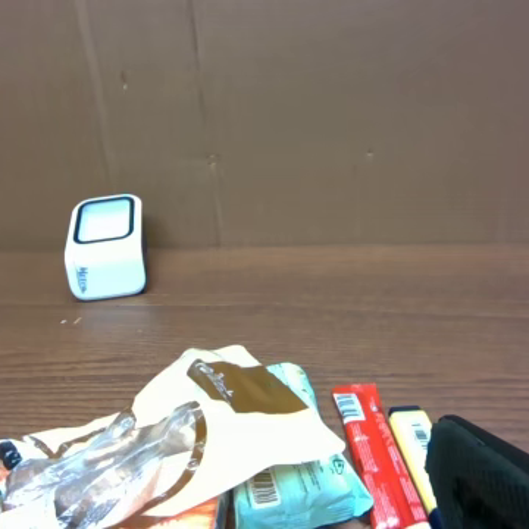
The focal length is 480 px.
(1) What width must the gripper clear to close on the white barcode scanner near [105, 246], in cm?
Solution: ~8.9 cm.
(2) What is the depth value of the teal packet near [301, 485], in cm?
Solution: ~26.7 cm.
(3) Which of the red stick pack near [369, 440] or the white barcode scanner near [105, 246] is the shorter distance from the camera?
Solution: The red stick pack.
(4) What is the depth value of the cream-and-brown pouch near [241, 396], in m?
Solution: ~0.297 m.
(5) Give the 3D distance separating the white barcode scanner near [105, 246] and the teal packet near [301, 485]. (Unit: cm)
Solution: ~35.8 cm.
